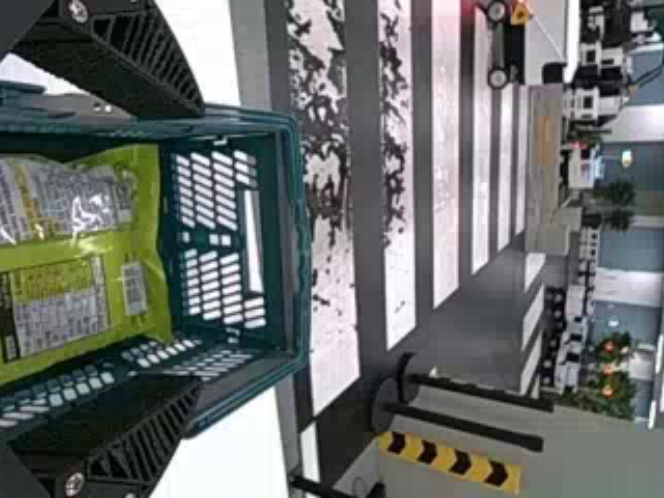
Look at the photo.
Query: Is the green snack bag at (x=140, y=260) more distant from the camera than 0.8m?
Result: Nope
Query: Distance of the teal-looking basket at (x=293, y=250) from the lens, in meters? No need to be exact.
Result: 0.36m
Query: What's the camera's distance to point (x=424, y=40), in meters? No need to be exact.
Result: 2.70m
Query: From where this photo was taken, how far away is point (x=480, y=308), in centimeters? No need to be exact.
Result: 428cm
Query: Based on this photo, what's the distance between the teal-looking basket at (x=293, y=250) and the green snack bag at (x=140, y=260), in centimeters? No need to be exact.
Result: 12cm
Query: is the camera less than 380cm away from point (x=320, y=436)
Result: Yep
